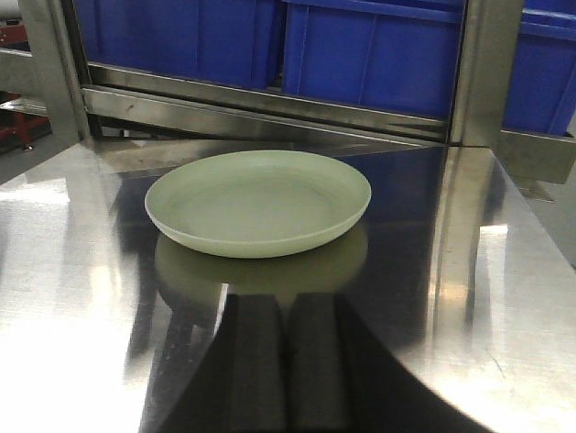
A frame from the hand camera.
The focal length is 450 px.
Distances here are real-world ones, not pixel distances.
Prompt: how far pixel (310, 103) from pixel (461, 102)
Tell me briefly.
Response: The distance of pixel (310, 103) from pixel (461, 102) is about 21.8 cm.

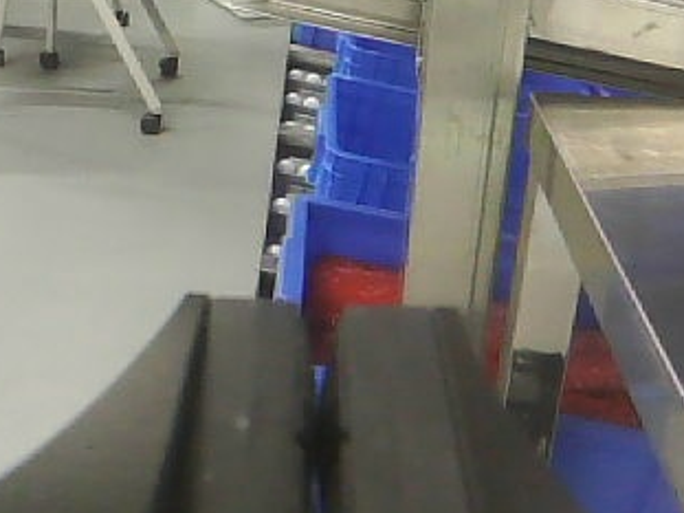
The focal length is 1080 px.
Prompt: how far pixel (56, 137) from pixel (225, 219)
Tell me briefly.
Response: The distance of pixel (56, 137) from pixel (225, 219) is about 52.8 cm.

